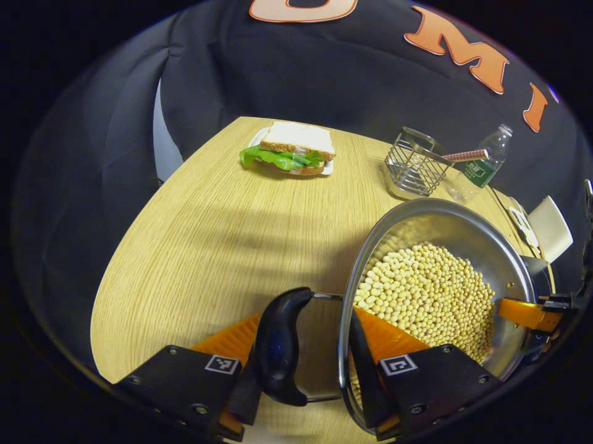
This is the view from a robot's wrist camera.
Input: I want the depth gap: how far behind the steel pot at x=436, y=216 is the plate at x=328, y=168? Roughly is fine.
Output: About 0.10 m further away.
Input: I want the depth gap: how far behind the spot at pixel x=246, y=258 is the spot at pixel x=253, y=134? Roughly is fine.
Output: About 0.16 m further away.
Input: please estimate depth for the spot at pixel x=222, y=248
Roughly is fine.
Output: Depth: 0.17 m.
